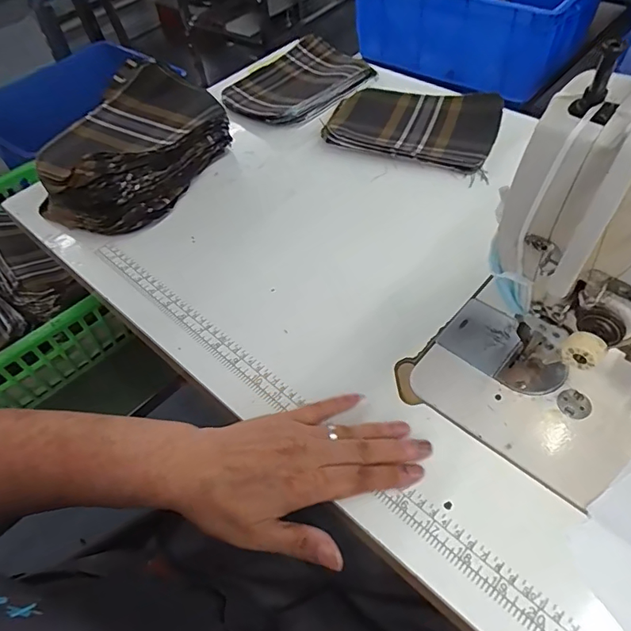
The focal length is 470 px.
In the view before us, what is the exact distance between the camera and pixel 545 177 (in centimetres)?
24.3

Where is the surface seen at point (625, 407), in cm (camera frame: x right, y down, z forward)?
(23.8, 7.0, 36.4)

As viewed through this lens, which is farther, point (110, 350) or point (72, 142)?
point (110, 350)

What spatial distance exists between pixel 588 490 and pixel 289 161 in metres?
0.46

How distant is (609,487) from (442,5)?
3.724ft

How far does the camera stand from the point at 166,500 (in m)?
0.31

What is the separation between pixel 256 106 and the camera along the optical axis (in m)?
0.66

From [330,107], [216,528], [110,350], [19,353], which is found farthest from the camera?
[110,350]

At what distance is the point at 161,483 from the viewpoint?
30.7 cm

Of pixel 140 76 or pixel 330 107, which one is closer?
pixel 140 76

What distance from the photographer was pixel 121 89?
56.7cm

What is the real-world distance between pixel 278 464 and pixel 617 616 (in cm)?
22.4

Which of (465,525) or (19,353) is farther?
(19,353)

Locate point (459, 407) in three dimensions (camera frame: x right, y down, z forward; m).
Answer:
(0.114, 0.073, 0.377)

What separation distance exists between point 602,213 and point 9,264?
72.2cm

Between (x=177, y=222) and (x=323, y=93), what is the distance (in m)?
0.28

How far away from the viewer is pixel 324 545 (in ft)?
0.97

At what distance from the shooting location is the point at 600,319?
26.4 cm

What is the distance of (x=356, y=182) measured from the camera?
54.6 centimetres

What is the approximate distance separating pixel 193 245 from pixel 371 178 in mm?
218

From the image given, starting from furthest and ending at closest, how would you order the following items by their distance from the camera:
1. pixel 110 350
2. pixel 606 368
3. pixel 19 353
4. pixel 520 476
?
pixel 110 350 > pixel 19 353 > pixel 606 368 > pixel 520 476

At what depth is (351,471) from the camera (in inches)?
12.71

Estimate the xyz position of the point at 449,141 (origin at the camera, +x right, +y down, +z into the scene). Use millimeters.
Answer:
(164, -212, 579)
